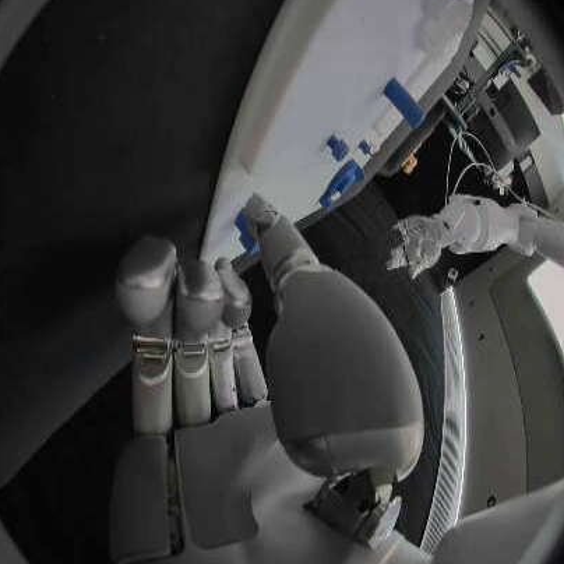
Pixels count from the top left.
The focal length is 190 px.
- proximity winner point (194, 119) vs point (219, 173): Point (194, 119).
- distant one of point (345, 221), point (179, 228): Point (345, 221).
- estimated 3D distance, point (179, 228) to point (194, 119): 5.6 cm.
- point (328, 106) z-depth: 9.0 cm.
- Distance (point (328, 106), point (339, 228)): 129.3 cm.
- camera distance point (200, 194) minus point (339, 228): -120.3 cm.
